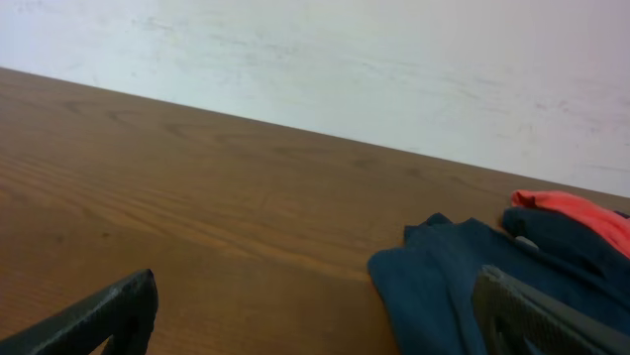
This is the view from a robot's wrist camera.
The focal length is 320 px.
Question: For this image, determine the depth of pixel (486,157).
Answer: Close to 58.4 cm.

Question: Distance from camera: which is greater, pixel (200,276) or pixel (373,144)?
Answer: Pixel (373,144) is further away.

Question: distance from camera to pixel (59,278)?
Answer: Close to 27.0 cm.

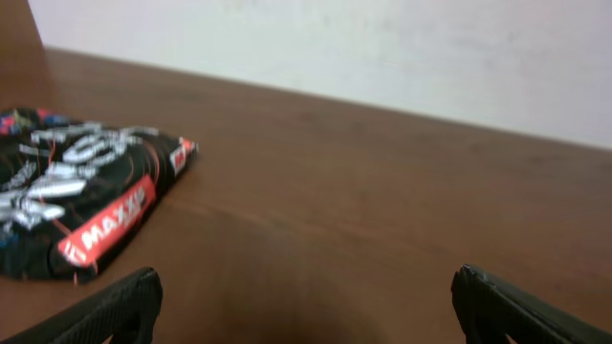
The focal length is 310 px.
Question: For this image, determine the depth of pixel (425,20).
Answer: Close to 50.6 cm.

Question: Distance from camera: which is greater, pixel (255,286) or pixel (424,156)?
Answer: Pixel (424,156) is further away.

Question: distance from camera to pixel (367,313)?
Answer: Close to 25.1 cm.

